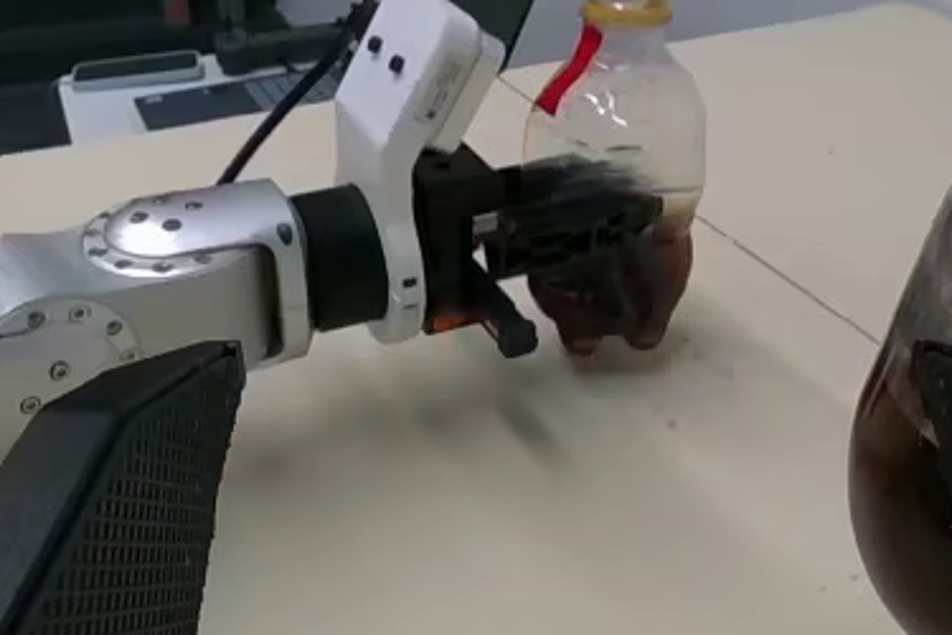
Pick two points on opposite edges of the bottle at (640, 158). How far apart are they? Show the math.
True span ~ 6.6 cm
Edges: (526, 158), (704, 158)
Span in pixels = 704 - 526 = 178 px
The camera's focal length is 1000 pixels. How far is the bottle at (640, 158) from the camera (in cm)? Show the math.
Distance = focal length * true span / span in pixels = 1000 * 6.6 / 178 = 37.1 cm
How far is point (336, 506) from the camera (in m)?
0.340
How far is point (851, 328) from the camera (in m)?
0.423
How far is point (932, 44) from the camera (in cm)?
72.5
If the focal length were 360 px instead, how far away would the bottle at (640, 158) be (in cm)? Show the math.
Distance = focal length * true span / span in pixels = 360 * 6.6 / 178 = 13.3 cm
